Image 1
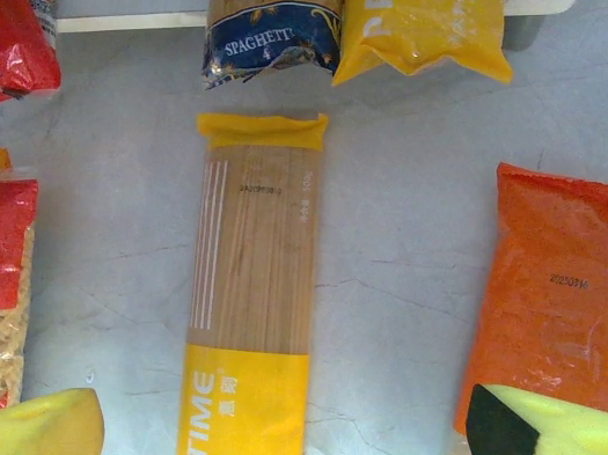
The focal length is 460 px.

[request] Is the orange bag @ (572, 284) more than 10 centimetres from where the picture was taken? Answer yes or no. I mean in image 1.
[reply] yes
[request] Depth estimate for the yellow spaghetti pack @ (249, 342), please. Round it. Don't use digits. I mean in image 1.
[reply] twenty-eight centimetres
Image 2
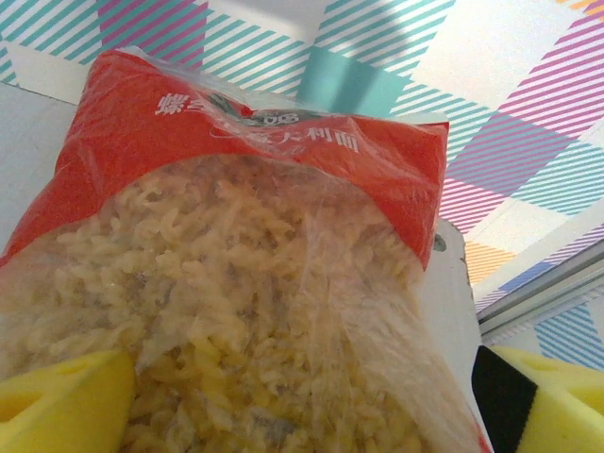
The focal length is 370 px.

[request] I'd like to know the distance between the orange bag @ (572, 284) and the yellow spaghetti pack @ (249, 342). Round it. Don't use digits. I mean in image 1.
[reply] eighteen centimetres
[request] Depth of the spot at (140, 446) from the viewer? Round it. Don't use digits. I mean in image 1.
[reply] thirty centimetres
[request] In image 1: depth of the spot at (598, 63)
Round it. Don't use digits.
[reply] twenty-nine centimetres
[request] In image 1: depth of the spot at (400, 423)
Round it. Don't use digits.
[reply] twenty-seven centimetres
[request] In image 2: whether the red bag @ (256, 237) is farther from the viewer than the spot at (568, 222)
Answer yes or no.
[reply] no
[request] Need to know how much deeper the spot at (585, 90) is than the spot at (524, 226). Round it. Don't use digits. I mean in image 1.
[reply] four centimetres
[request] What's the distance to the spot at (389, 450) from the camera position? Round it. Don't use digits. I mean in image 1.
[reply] twenty-seven centimetres
